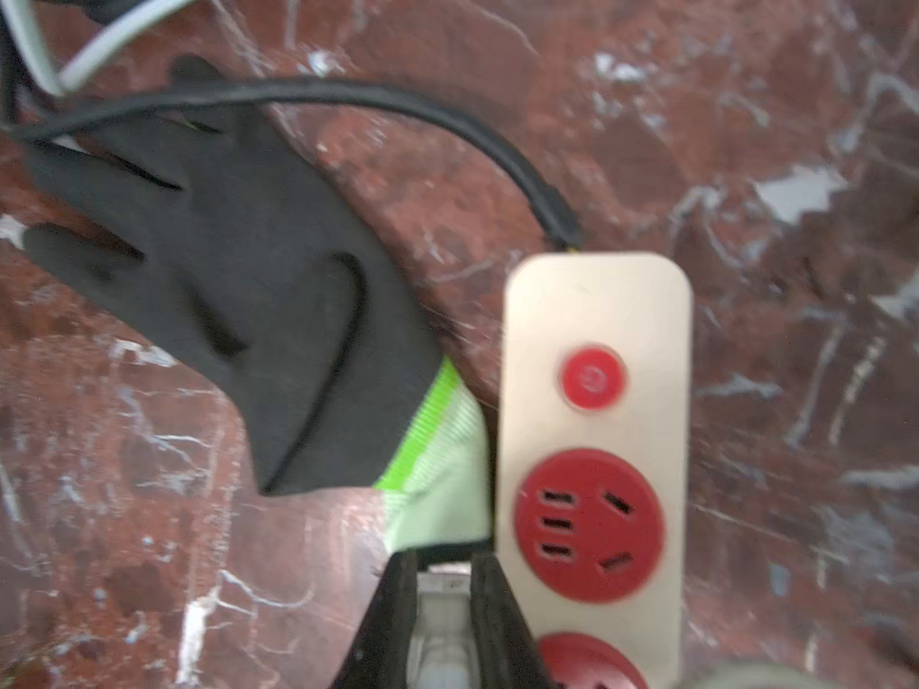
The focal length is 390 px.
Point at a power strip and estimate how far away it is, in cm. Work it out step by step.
Position in the image: (597, 319)
Opposite edges: (498, 466), (685, 473)
Size in pixels = sqrt((685 - 498)**2 + (473 - 466)**2) = 187 px
True size ~ 4.6 cm
Depth = focal length * true size / size in pixels = 390 * 4.6 / 187 = 9.6 cm
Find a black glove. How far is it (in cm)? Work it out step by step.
Position in the image: (259, 283)
Opposite edges: (166, 350), (331, 186)
Size in pixels = sqrt((331 - 166)**2 + (350 - 186)**2) = 233 px
True size ~ 8.7 cm
Depth = focal length * true size / size in pixels = 390 * 8.7 / 233 = 14.6 cm
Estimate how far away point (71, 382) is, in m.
0.187
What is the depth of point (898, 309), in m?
0.109
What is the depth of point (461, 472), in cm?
12.5
